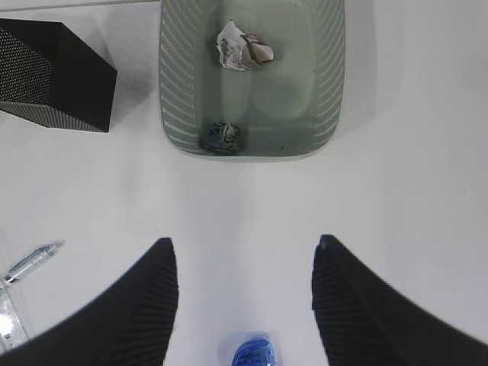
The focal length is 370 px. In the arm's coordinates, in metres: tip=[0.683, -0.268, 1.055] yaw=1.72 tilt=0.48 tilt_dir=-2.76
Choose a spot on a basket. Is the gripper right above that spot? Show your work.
Basket: pixel (171, 75)
Spot straight below the gripper: (268, 203)
Error right in the image ≈ -0.087 m
Error up in the image ≈ 0.120 m
Image right, in the arm's axes = (cos(yaw), sin(yaw)) = (cos(1.72), sin(1.72)) = (-0.149, 0.989)
Image up, in the arm's axes = (-sin(yaw), cos(yaw)) = (-0.989, -0.149)
Move = error right × image right + error up × image up = -0.087 × (-0.149, 0.989) + 0.120 × (-0.989, -0.149) = (-0.106, -0.104) m
Goal = tip + move = (0.683, -0.268) + (-0.106, -0.104) = (0.577, -0.372) m
Distance to move = √((-0.106)² + (-0.104)²) = 0.148 m
Lined up (within 0.02 m)? 0.148 ≥ 0.02, so no
